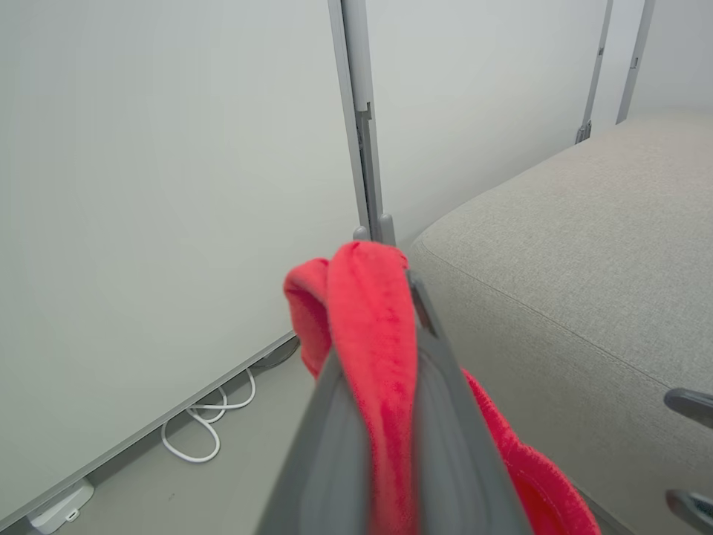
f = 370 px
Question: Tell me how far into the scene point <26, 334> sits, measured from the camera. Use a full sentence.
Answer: Point <26, 334> has a depth from the camera of 53.0 cm.

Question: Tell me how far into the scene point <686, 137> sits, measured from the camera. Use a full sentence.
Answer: Point <686, 137> has a depth from the camera of 71.7 cm.

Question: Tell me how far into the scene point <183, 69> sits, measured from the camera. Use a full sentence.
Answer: Point <183, 69> has a depth from the camera of 50.9 cm.

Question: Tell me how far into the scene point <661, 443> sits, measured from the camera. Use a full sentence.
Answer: Point <661, 443> has a depth from the camera of 32.2 cm.

